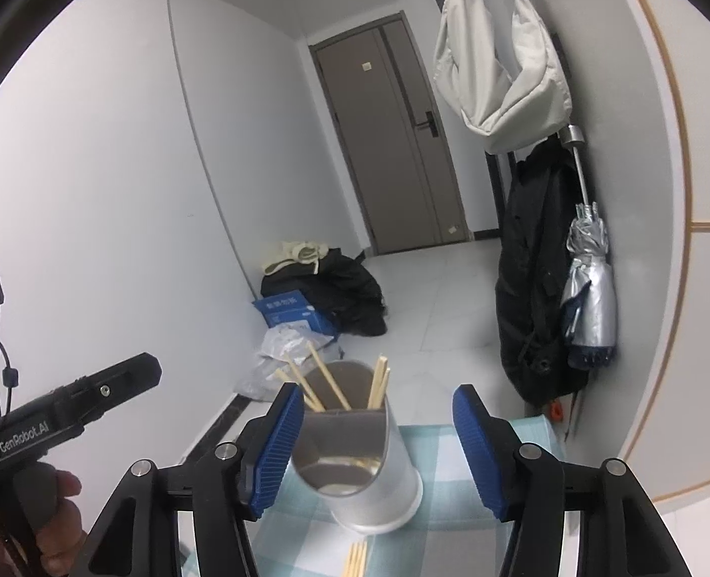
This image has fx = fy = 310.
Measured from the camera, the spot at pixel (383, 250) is 9.0 ft away.
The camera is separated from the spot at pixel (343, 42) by 6.4 ft.
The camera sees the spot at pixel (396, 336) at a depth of 4.7 ft.
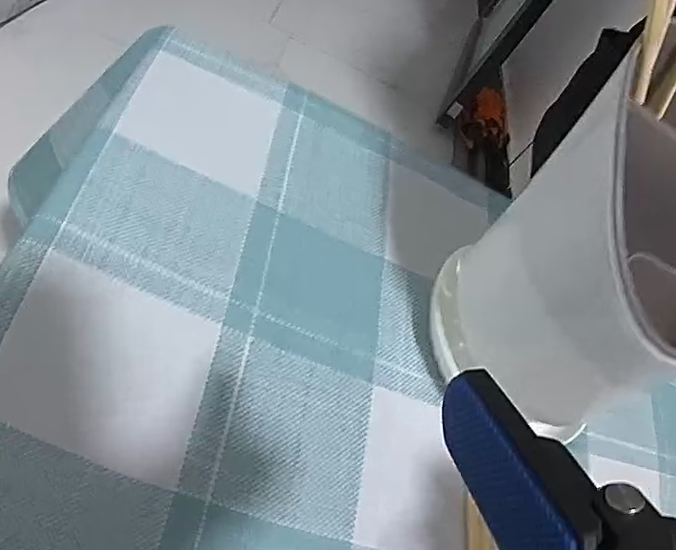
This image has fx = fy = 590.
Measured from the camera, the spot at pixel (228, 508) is 0.6 ft away.
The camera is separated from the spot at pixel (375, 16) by 4.4 ft.
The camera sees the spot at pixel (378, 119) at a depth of 3.6 ft.
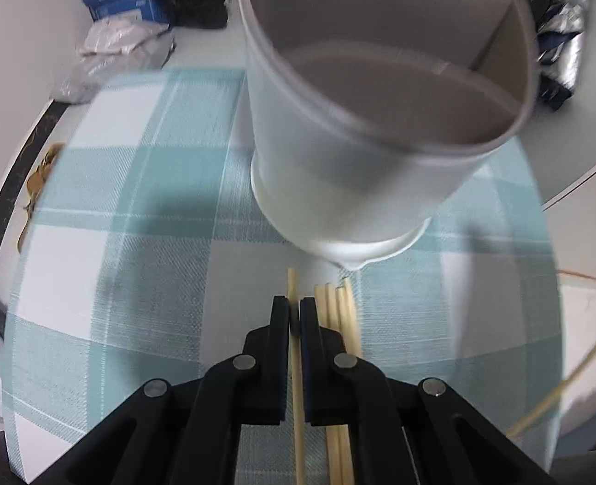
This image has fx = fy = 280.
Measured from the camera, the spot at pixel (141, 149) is 0.6 ft away.
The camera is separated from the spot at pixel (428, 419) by 0.2 ft.
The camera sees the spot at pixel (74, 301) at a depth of 0.4 ft.
